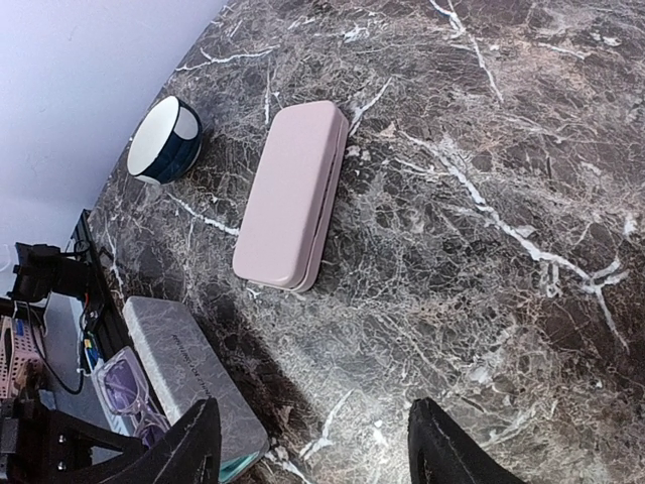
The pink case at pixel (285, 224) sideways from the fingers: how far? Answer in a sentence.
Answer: The left-right offset of the pink case at pixel (285, 224) with respect to the end effector is 2.2 centimetres left.
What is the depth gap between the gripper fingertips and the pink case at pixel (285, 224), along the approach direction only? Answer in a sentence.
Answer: In the pointing direction, the distance still to close between the jaws and the pink case at pixel (285, 224) is 18.3 centimetres.
